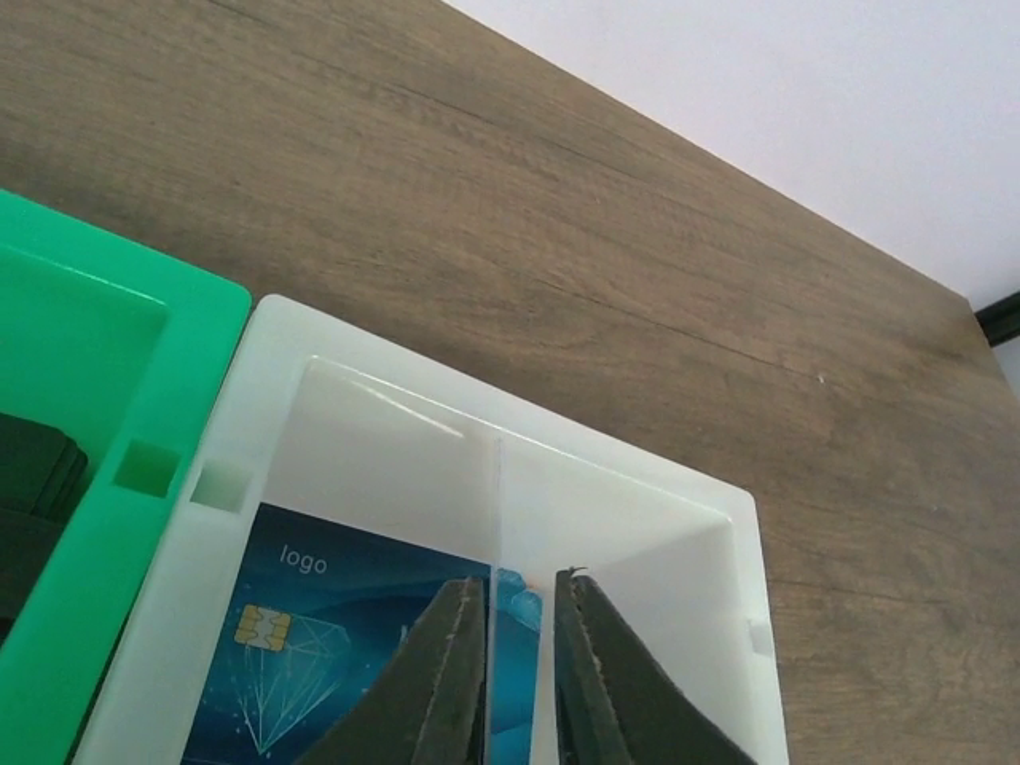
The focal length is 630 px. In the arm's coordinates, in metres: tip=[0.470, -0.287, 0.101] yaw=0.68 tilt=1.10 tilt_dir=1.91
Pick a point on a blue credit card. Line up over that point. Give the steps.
Blue credit card: pixel (327, 598)
Spot straight below the gripper: (351, 673)
Gap right in the picture ≈ -0.008 m
Gap up in the picture ≈ 0.016 m
Picture right, in the arm's axes = (cos(yaw), sin(yaw)) = (cos(0.68), sin(0.68)) = (0.778, 0.629)
Picture up, in the arm's axes = (-sin(yaw), cos(yaw)) = (-0.629, 0.778)
Move = gap right * picture right + gap up * picture up = -0.008 * (0.778, 0.629) + 0.016 * (-0.629, 0.778) = (-0.016, 0.007) m
New position = tip + move = (0.470, -0.287) + (-0.016, 0.007) = (0.454, -0.280) m
Distance to move = sqrt((-0.016)^2 + 0.007^2) = 0.017 m
Lined up before the move (within 0.02 m)? 0.017 < 0.02, so yes
